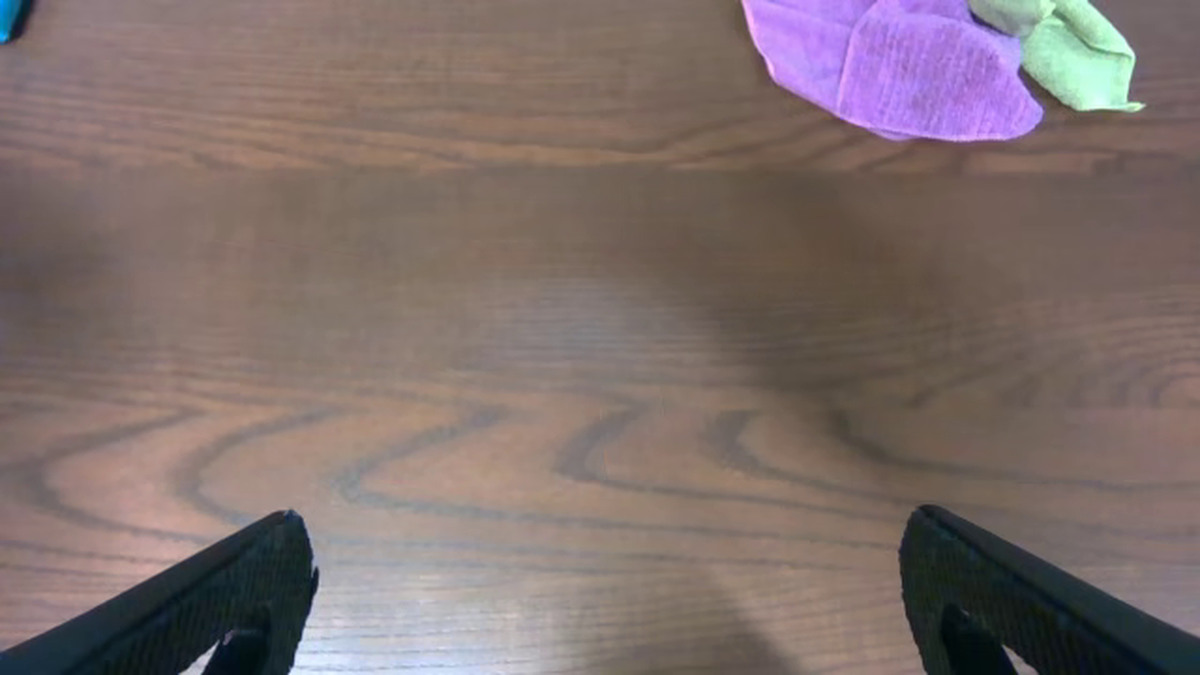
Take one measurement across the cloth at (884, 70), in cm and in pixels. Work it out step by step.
Real size: about 16.3 cm
Endpoints: (769, 70), (1017, 70)
Size in the image = 1017 - 769 = 248 px
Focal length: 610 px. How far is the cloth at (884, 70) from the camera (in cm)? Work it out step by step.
Distance = focal length * real size / size in the image = 610 * 16.3 / 248 = 40.1 cm
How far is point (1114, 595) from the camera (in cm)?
35.7
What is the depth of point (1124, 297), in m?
0.42
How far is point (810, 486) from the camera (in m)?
0.38
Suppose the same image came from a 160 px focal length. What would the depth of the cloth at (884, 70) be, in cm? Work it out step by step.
Distance = focal length * real size / size in the image = 160 * 16.3 / 248 = 10.5 cm
